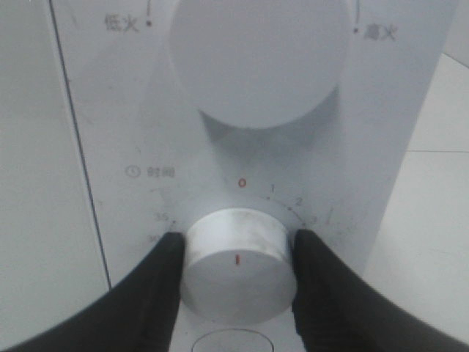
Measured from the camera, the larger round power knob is 3 in away.
